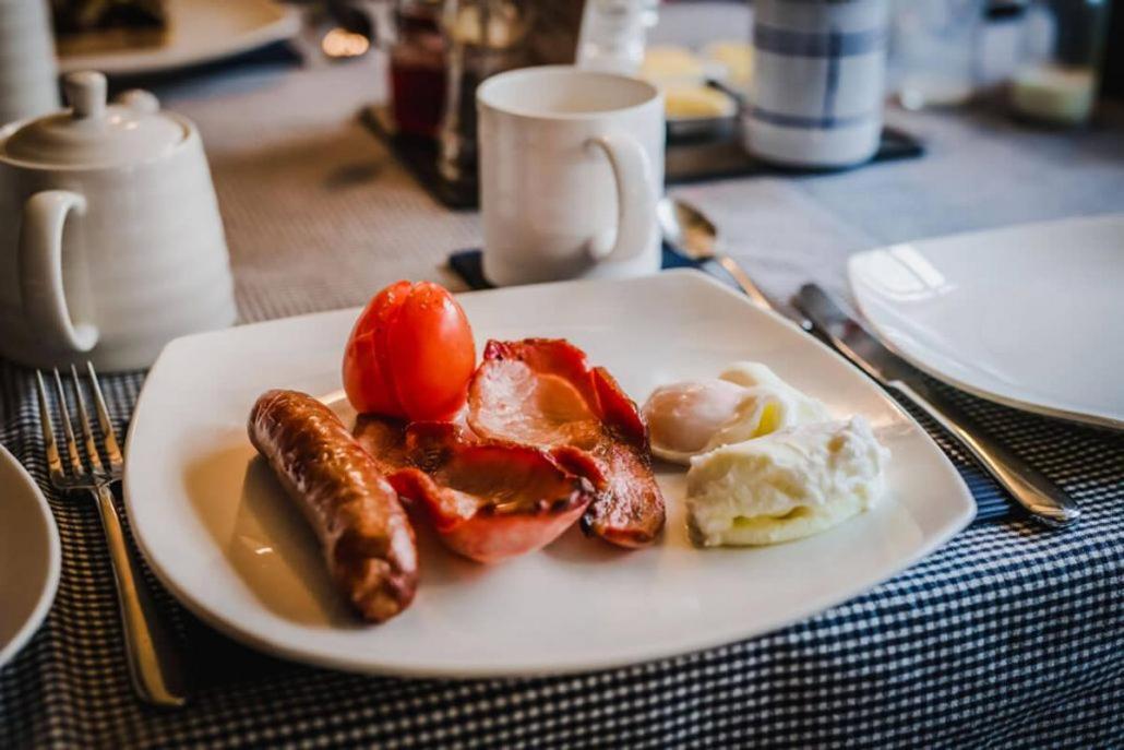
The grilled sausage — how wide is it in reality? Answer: That'd be about 2.8cm.
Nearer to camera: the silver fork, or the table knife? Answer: The nearer one is the silver fork.
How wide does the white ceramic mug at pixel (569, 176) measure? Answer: About 8.2cm, judging by the image.
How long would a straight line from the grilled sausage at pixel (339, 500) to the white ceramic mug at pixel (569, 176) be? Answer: Looks like 27.7cm.
